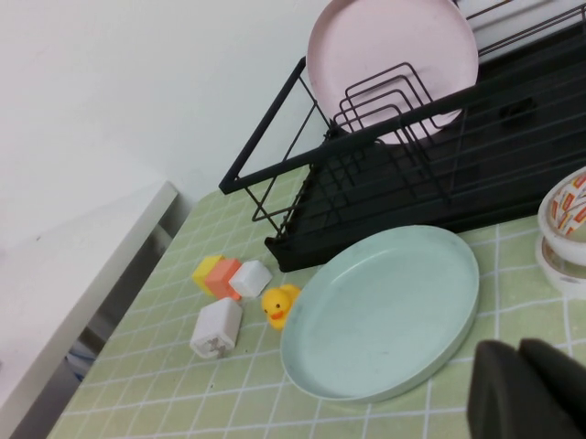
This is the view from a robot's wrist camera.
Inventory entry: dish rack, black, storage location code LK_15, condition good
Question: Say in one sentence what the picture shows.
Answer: A pale green oval plate lies on a greenish tabletop in front of a black rack holding a pink plate, with a small yellow rubber duck and some blocks to the left.

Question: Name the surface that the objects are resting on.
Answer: A light green tabletop

Question: Does pixel (167, 169) lie beyond 0.43 m of the camera? (Y/N)
Answer: Y

Question: In this photo, does pixel (160, 148) lie less than 0.5 m from the point the shot was taken from? (Y/N)
Answer: N

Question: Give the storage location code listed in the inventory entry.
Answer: LK_15

Question: What distance is there between the rack seen at (412, 196) and pixel (167, 169)?
Answer: 0.575 m

Question: the depth at the rack seen at (412, 196)?
Answer: 0.557 m

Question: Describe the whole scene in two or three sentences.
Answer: A black dish rack with a pink plate standing in it sits at the back of a light green surface, with a pale green oval plate lying in front of it. To the left of the oval plate are a yellow rubber duck and a few small blocks in yellow, orange and white. White dishware is partly visible at the right edge, and a dark gripper shows at the bottom right.

